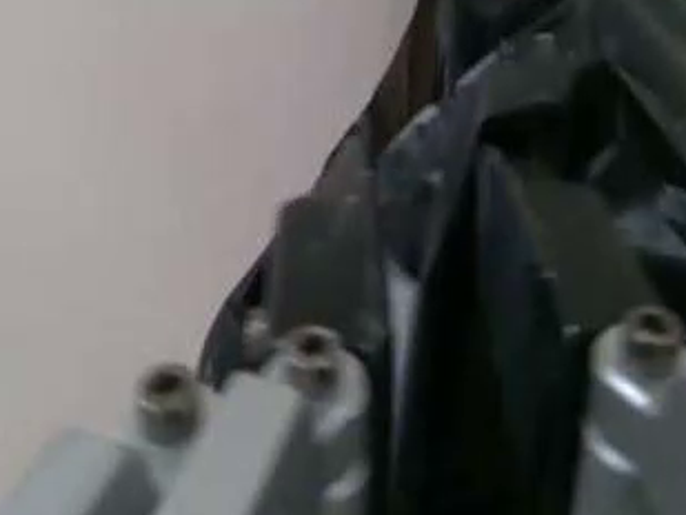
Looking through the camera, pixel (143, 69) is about 35.4 cm away.
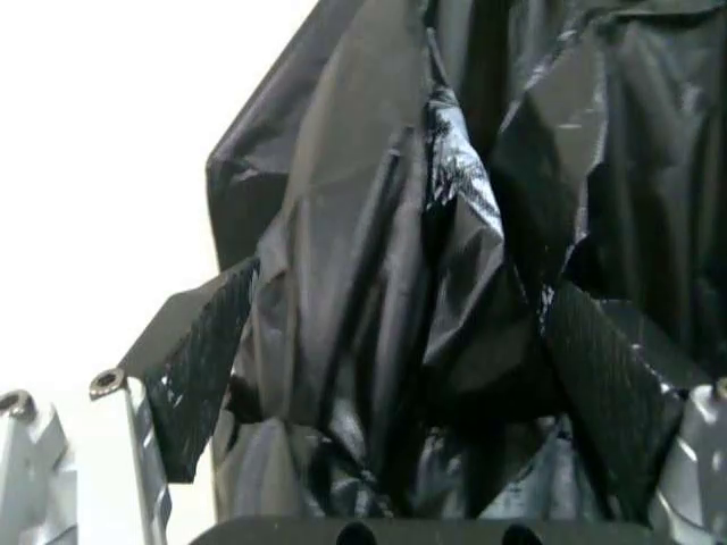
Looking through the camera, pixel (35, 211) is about 17.9 cm away.
